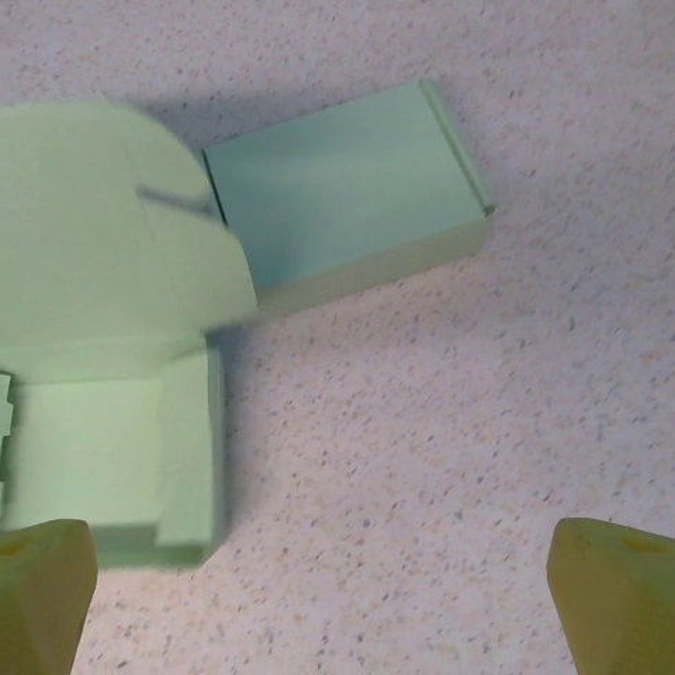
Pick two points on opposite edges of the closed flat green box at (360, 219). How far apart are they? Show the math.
True span ≈ 11.1 cm
Edge pixels: (325, 109), (381, 283)
Span in pixels = √((381 - 325)² + (283 - 109)²) = 183 px
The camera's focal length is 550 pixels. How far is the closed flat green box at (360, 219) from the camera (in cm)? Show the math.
Depth = focal length × true span / span in pixels = 550 × 11.1 / 183 = 33.4 cm
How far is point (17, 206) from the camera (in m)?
0.20
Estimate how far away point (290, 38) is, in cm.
40.7
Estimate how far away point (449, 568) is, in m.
0.29
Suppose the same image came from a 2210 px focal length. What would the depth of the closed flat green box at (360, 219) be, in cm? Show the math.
Depth = focal length × true span / span in pixels = 2210 × 11.1 / 183 = 134.0 cm
